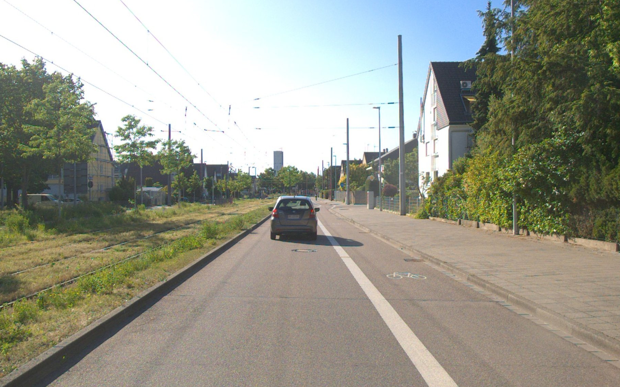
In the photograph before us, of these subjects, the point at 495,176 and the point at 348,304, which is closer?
the point at 348,304

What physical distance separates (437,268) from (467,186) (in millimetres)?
13234

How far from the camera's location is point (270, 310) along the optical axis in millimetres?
7410

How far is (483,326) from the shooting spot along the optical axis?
21.8 feet

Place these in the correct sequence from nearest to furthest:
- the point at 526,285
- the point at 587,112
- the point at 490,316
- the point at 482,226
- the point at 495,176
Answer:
1. the point at 490,316
2. the point at 526,285
3. the point at 587,112
4. the point at 495,176
5. the point at 482,226

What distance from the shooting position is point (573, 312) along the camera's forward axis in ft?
22.8

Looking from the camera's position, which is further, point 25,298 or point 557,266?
point 557,266

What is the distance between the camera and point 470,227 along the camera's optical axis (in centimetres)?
2380

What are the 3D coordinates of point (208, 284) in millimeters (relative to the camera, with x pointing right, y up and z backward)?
(-1732, -1472, -9385)

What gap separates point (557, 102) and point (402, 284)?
8744 millimetres

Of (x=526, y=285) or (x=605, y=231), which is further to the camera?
(x=605, y=231)

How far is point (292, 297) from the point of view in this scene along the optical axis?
8516 mm

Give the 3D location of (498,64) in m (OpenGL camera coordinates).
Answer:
(6.78, 4.43, -19.74)

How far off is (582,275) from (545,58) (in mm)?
5269

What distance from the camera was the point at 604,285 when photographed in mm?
8668

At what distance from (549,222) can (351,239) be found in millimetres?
6856

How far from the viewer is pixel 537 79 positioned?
1350cm

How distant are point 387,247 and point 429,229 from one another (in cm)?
618

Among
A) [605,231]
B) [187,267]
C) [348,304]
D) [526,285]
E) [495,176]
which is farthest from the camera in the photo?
[495,176]

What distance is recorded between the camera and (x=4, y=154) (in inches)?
1403

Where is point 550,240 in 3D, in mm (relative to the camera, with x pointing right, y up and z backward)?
(7005, -1315, -16012)

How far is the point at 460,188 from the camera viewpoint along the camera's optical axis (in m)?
26.2

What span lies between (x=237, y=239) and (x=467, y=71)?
1003 centimetres
